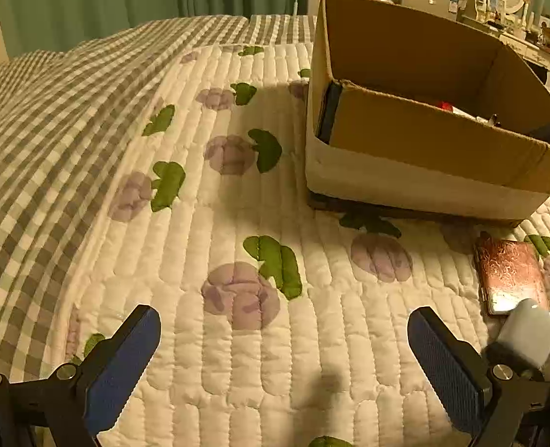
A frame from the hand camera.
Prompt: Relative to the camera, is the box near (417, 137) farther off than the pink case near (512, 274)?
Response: No

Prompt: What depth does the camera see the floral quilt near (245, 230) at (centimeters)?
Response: 19.1 cm from the camera.

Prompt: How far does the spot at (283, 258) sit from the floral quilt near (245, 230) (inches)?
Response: Somewhere around 1.2 in.

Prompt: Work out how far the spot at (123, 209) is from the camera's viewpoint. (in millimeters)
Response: It's roughly 193 mm from the lens.

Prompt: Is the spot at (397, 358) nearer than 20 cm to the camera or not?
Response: Yes

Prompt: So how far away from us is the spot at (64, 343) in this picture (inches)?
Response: The spot at (64, 343) sits about 5.0 in away.

